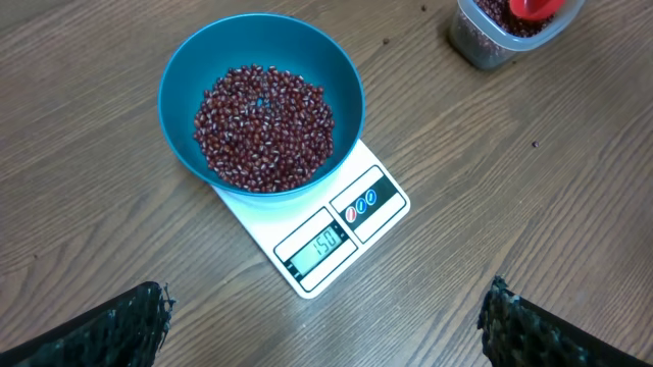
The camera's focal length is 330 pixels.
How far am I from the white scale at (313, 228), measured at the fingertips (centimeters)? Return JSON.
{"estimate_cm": 23.4}
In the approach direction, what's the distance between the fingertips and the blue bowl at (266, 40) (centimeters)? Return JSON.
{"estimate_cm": 26.9}
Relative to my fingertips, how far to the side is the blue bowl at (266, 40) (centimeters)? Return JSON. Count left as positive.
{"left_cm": 5.8}
